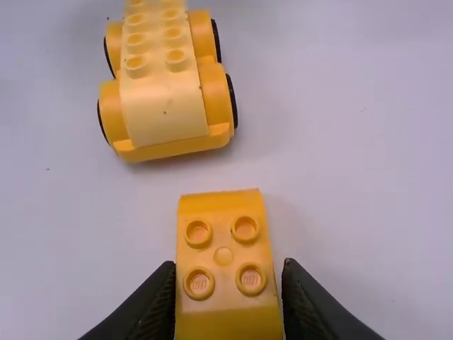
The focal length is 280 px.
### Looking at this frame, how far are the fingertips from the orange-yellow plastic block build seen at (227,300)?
0.014 m

